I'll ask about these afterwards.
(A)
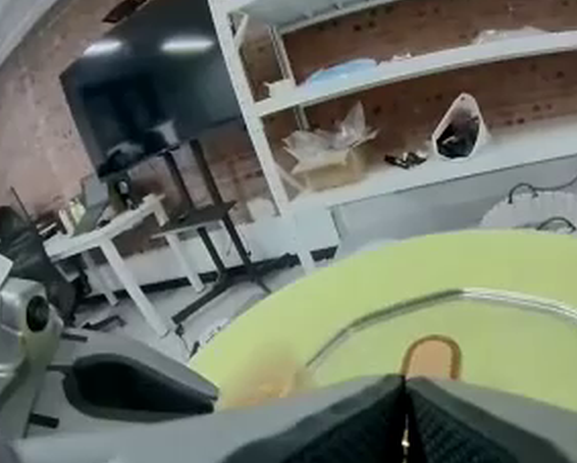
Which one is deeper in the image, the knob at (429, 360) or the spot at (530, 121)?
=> the spot at (530, 121)
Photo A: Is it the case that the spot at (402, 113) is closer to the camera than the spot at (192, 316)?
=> yep
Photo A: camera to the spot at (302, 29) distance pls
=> 1.59 meters
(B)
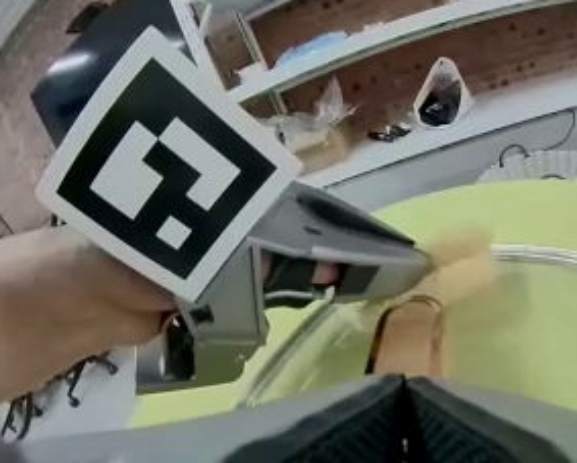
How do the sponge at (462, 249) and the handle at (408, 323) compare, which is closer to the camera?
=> the handle
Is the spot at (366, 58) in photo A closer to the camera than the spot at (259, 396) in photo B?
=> nope
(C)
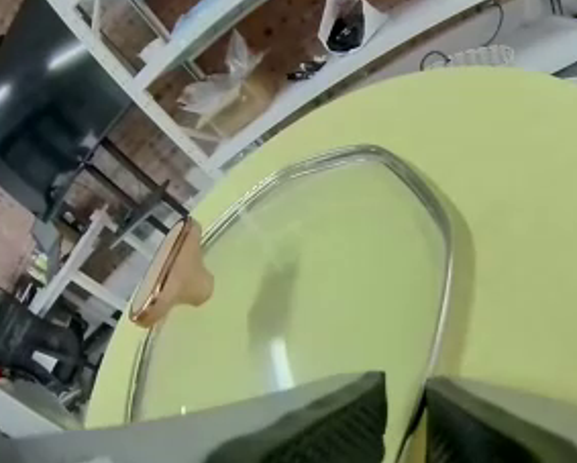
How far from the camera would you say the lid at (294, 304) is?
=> 0.20 meters
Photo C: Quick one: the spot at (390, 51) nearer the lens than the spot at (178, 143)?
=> nope
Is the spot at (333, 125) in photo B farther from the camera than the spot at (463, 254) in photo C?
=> yep
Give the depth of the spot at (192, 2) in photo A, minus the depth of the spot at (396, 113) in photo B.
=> -0.32 meters
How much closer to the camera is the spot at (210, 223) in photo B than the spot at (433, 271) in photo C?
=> 0.03 meters
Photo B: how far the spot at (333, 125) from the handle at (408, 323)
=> 1.15 meters
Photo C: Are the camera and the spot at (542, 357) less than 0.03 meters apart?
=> nope
